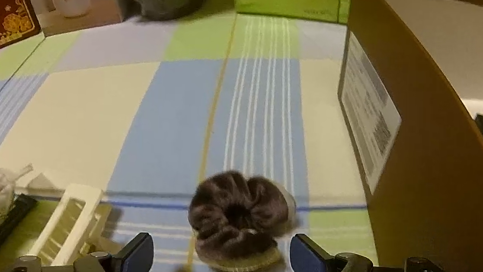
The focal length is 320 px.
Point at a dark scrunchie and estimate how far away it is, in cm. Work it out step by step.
Position in the image: (237, 215)
Edge pixels: (191, 226), (286, 201)
Size in the image = sqrt((286 - 191)^2 + (226 - 201)^2) = 98 px
True size: about 5.5 cm
Depth = focal length * true size / size in the image = 320 * 5.5 / 98 = 18.0 cm
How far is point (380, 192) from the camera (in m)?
0.18
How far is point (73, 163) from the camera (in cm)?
25.0
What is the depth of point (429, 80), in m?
0.11
